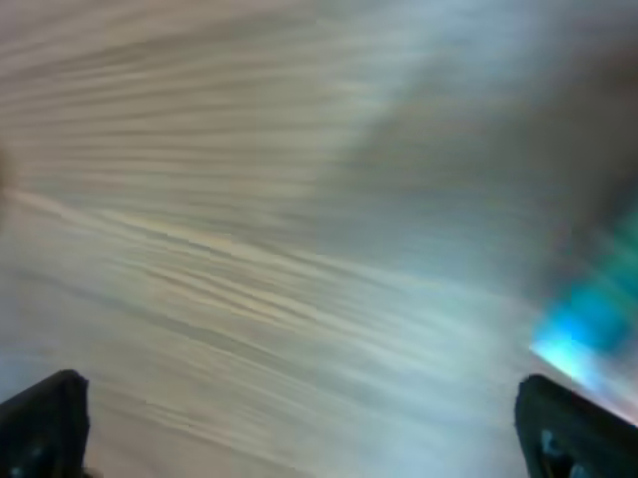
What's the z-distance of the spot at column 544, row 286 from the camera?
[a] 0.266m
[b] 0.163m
[b]
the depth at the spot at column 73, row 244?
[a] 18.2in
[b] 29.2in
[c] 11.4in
[c]
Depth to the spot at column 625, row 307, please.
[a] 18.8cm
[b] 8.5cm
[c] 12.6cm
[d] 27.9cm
[c]
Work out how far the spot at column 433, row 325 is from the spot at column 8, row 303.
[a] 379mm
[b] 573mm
[a]
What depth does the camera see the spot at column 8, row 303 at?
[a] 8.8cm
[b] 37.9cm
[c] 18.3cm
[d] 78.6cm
[b]
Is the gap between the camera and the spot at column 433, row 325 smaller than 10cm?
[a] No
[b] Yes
[a]
